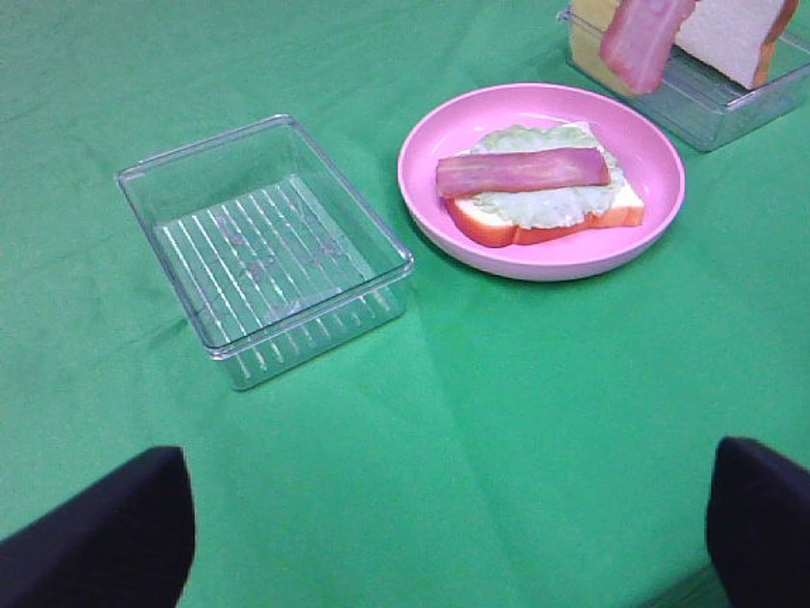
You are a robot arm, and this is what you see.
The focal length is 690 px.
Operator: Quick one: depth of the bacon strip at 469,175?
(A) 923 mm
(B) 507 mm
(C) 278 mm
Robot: (B) 507 mm
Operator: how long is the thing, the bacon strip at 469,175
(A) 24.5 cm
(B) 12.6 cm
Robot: (B) 12.6 cm
